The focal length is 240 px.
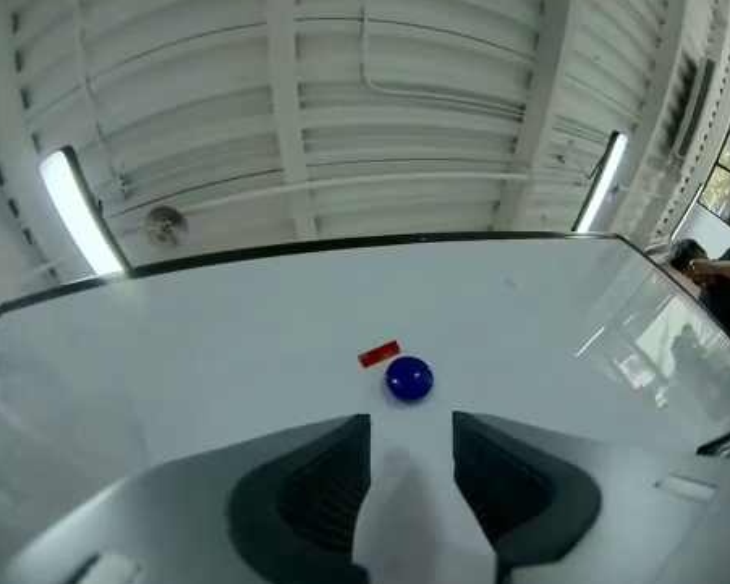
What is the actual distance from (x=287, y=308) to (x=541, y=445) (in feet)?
0.58

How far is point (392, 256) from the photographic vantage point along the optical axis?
0.24 metres

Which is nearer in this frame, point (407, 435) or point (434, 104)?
point (407, 435)

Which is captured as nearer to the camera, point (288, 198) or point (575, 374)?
point (575, 374)

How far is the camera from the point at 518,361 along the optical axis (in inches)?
6.01

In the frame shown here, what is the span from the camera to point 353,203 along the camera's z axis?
1.48m

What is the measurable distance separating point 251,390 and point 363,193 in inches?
57.87

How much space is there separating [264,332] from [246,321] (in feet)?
0.06

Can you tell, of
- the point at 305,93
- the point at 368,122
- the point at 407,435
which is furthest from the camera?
the point at 368,122

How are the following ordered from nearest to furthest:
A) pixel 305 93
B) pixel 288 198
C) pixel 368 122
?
pixel 305 93 < pixel 368 122 < pixel 288 198

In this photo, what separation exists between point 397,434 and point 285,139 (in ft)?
4.08

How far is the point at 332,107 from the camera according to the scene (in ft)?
3.54

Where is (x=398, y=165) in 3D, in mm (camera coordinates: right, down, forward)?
(184, -756, 1354)

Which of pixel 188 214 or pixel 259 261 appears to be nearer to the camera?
pixel 259 261

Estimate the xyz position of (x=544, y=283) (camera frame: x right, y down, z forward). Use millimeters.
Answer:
(195, -10, 222)

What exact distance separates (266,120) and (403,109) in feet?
2.33

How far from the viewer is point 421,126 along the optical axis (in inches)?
47.55

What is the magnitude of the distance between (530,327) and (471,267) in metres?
0.09

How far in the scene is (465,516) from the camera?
0.09 m

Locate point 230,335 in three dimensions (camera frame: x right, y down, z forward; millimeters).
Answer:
(-96, 30, 166)

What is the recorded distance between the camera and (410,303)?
0.20 m

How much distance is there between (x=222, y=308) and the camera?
7.29 inches

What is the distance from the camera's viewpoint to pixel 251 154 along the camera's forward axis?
1.16m
